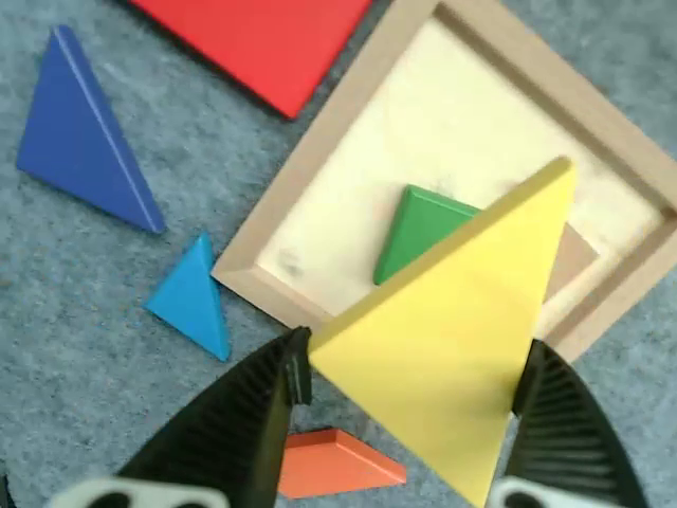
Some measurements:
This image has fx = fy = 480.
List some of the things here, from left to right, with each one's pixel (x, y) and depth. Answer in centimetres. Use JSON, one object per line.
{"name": "blue triangle block", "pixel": [73, 141], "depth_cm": 14.6}
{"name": "blue triangle block", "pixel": [188, 300], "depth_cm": 16.5}
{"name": "red block", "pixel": [280, 50], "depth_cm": 13.8}
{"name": "orange block", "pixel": [327, 461], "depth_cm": 19.0}
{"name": "green block", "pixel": [422, 218], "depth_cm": 15.2}
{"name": "wooden tray", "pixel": [459, 100], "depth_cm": 14.8}

